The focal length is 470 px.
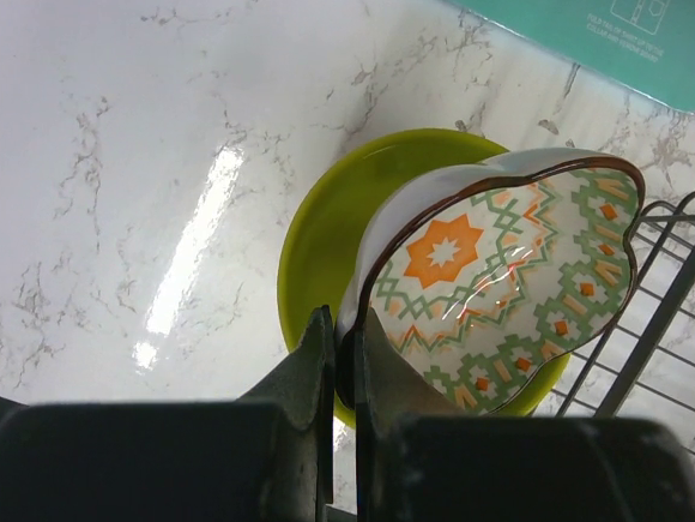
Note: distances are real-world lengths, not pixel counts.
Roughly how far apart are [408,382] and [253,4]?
0.263 meters

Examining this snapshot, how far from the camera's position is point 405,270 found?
0.517ft

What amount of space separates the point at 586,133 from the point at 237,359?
28.1cm

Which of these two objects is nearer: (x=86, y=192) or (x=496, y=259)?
(x=496, y=259)

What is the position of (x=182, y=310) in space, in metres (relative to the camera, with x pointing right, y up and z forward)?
(-0.105, -0.031, 0.301)

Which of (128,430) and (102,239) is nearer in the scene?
(128,430)

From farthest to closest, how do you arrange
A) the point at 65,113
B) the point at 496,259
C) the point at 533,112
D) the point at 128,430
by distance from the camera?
the point at 533,112 > the point at 65,113 > the point at 496,259 > the point at 128,430

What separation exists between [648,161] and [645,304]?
106 millimetres

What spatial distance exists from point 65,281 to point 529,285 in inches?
10.53

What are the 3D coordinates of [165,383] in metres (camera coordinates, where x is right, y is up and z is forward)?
(-0.119, -0.080, 0.309)

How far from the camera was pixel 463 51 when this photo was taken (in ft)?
0.969

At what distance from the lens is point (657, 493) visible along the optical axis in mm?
30

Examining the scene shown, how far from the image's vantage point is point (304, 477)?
0.178 feet

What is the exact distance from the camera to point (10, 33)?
0.852 feet

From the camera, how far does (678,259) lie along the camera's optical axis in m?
0.345

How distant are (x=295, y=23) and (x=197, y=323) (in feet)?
0.641

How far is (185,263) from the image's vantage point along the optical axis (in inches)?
11.66

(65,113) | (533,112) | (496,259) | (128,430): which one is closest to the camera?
(128,430)

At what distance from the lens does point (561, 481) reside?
0.031m

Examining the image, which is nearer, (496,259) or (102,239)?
(496,259)

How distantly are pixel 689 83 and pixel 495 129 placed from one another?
0.442 feet

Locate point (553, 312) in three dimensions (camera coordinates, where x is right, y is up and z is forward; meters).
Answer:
(0.072, -0.018, 0.163)

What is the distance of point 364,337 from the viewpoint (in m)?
0.113
